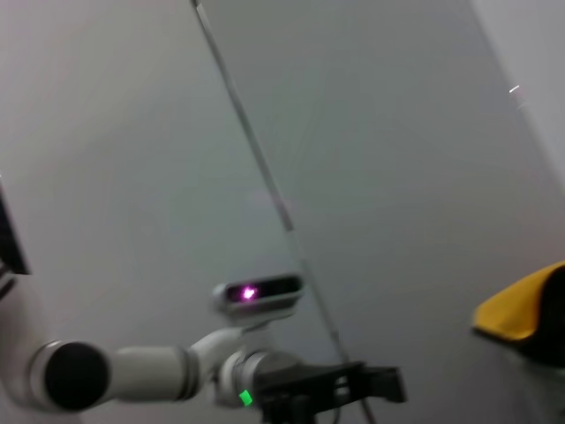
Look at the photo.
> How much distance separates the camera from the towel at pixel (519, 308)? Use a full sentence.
Along the camera's viewing axis, the towel at pixel (519, 308) is 0.571m out.
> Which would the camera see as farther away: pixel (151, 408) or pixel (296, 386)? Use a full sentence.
Between pixel (296, 386) and pixel (151, 408), the one that lies farther from the camera is pixel (151, 408).
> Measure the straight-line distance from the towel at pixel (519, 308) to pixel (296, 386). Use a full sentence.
Measured point to point, the towel at pixel (519, 308) and pixel (296, 386) are 0.251m apart.
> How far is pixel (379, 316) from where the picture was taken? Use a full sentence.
The camera is separated from pixel (379, 316) by 0.776m.
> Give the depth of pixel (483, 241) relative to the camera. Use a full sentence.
The camera's distance to pixel (483, 241) comes out to 0.794m.
